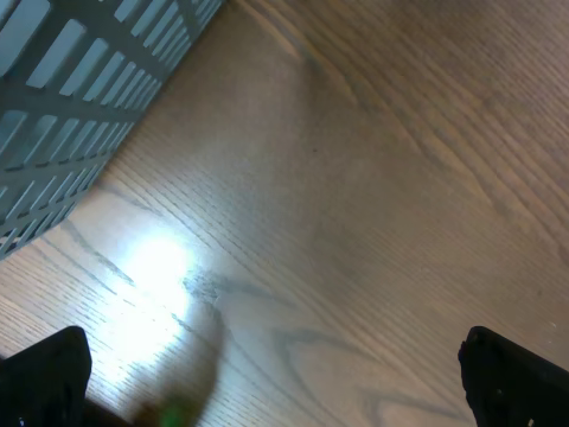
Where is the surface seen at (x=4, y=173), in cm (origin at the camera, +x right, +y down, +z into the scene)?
(-11.1, -1.6, 14.7)

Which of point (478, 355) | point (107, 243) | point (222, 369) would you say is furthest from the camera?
point (222, 369)

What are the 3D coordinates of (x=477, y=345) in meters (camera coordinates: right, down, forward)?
(0.043, 0.030, 0.087)

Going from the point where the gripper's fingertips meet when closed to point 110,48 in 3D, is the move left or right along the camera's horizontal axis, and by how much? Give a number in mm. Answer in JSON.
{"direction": "left", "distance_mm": 69}

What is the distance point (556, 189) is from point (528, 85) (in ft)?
0.329

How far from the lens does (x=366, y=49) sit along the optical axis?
336 millimetres

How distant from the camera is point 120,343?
35.9cm

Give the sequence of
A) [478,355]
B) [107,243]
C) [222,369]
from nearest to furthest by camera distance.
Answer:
[478,355] < [107,243] < [222,369]

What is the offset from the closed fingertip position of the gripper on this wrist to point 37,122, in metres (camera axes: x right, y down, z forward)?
(-0.091, -0.069, 0.049)

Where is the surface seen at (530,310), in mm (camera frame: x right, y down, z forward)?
(242, 95, 384)

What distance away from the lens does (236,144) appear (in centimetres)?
34.0

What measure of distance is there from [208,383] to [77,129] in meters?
0.278

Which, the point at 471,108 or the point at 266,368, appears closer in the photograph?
the point at 471,108

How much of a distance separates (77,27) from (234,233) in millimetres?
236

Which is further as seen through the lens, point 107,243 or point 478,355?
point 107,243

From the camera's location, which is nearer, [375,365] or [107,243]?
[107,243]

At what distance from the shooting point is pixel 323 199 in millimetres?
353

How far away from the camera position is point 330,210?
13.98 inches

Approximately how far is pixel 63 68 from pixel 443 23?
31.8 cm

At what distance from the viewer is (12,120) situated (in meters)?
0.128

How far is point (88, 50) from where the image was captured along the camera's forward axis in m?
0.143

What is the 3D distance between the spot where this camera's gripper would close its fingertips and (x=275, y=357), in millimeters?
297

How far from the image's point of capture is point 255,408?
0.379 m

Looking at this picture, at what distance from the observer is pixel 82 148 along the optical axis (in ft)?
0.715

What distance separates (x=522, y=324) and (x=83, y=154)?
1.365ft

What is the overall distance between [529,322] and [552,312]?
0.025 metres

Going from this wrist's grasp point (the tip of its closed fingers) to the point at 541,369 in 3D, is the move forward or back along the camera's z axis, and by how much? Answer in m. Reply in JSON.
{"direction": "back", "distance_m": 0.023}
